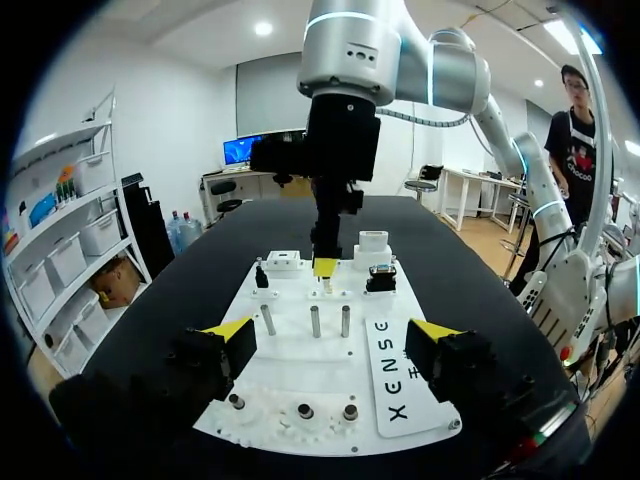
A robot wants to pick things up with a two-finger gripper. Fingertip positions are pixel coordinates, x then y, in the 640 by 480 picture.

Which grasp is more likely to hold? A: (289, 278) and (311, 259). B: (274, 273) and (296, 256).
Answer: B

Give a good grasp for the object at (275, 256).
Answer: [[260, 269], [307, 259]]

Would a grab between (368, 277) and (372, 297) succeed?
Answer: Yes

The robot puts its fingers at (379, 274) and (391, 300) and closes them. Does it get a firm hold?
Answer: Yes

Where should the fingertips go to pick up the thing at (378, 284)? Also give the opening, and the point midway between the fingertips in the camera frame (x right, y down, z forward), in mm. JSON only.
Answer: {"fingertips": [[361, 290], [398, 282]], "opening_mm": 54, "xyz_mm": [67, 56, 271]}

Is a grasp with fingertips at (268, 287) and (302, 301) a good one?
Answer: No

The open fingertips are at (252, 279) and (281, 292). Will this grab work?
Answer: Yes

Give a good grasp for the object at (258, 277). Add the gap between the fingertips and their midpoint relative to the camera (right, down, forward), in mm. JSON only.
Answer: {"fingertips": [[248, 291], [278, 282]], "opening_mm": 45, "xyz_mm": [-91, 58, 277]}

